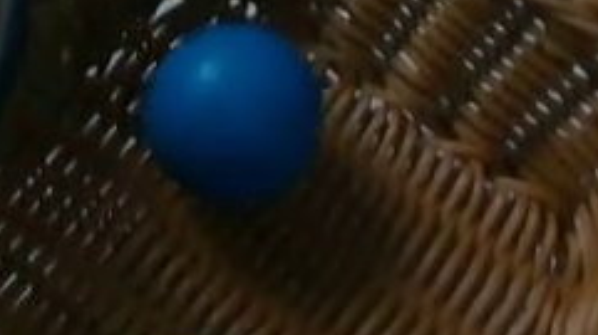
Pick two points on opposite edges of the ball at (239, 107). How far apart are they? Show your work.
Real span ≈ 4.9 cm
Endpoints: (175, 179), (294, 48)
Span in the image = √((294 − 175)² + (179 − 48)²) = 177 px
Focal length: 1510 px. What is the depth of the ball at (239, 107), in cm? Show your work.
Distance from the camera = focal length × real span ÷ span in the image = 1510 × 4.9 ÷ 177 = 41.8 cm
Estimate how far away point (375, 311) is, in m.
0.44
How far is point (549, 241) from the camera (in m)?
0.44
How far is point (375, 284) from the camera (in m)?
0.44
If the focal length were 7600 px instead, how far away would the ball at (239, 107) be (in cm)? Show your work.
Distance from the camera = focal length × real span ÷ span in the image = 7600 × 4.9 ÷ 177 = 210.4 cm
